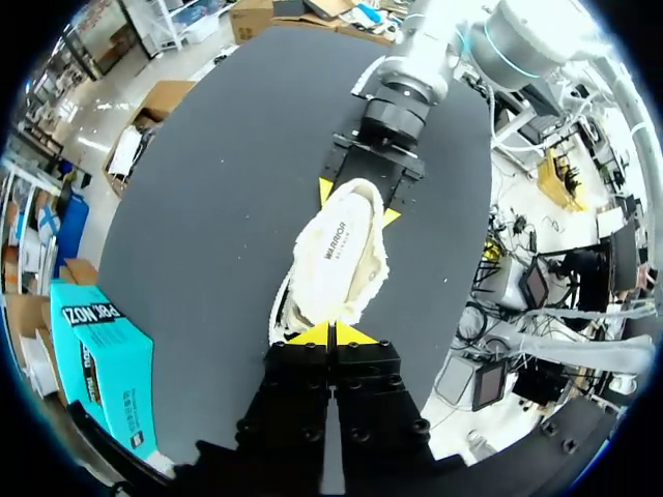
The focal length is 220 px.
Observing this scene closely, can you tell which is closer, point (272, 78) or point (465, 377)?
point (272, 78)

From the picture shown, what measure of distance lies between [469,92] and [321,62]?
389 millimetres

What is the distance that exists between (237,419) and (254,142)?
0.46m

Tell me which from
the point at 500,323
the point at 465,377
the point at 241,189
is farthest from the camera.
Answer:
the point at 500,323

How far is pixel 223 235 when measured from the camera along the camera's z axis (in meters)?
0.29

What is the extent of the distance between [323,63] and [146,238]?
0.50 m

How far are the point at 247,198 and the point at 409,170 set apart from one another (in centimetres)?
23.1

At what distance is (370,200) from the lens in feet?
0.89

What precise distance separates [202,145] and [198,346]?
0.34 metres

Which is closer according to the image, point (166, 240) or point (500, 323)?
point (166, 240)

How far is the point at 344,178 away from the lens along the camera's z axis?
280 mm

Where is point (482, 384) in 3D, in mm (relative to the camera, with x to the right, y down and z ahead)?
(674, 644, 662)

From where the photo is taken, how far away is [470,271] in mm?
312

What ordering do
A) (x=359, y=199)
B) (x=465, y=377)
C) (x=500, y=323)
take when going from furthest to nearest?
(x=500, y=323) > (x=465, y=377) > (x=359, y=199)

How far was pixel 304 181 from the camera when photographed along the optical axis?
0.31 m

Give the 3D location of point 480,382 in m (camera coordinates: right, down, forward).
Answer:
(0.660, 0.631, 0.668)

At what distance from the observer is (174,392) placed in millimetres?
240

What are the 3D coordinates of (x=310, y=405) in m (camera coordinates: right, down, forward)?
(-0.008, 0.053, 0.057)

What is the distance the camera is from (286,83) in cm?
34.6

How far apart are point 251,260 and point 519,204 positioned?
187.2cm

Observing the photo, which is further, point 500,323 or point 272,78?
point 500,323

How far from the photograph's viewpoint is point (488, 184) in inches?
13.52

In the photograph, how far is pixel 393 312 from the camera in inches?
11.52
